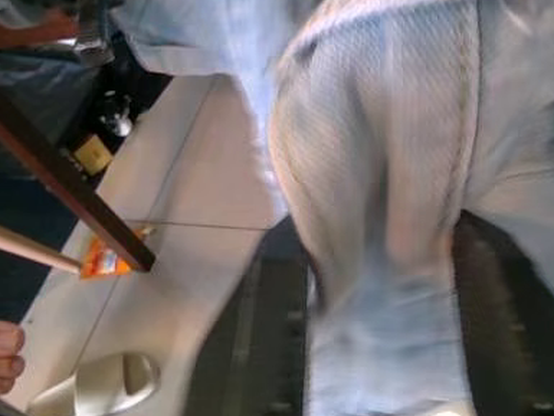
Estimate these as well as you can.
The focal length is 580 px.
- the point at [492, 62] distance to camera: 0.08 metres
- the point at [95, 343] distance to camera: 1.06 metres
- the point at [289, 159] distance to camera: 0.09 metres
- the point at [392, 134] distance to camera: 0.09 metres
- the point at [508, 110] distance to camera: 0.09 metres
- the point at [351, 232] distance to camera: 0.09 metres
